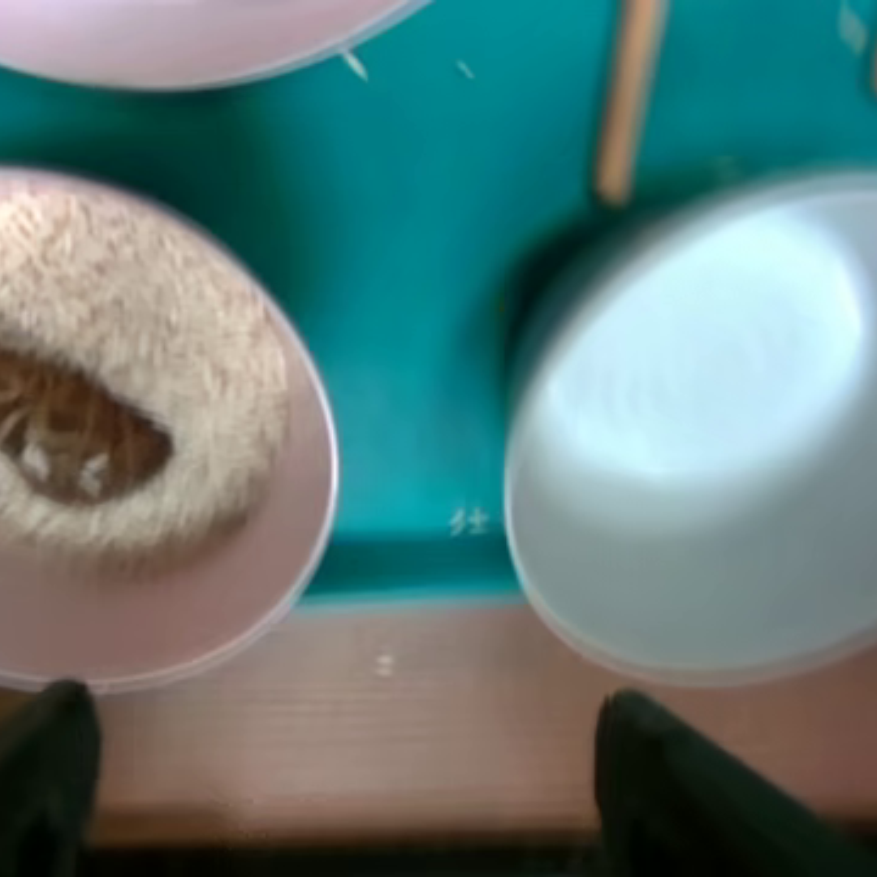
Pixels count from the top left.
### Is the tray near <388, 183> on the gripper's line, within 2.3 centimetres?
Nope.

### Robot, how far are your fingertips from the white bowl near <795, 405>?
My estimate: 17.1 centimetres.

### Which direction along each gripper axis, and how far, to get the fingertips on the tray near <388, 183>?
The gripper should go 0.9 centimetres right, 4.5 centimetres up and 11.8 centimetres forward.

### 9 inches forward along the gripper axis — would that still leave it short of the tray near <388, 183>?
Nope.

